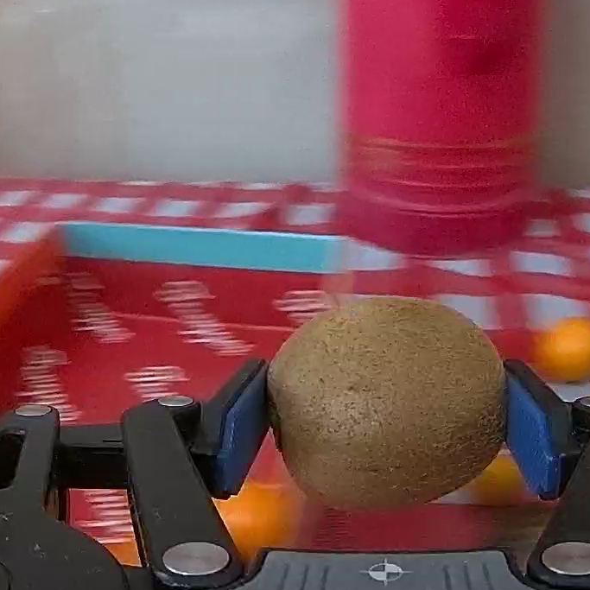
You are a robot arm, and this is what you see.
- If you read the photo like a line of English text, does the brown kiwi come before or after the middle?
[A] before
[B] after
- B
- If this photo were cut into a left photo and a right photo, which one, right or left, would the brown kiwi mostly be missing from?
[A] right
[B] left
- B
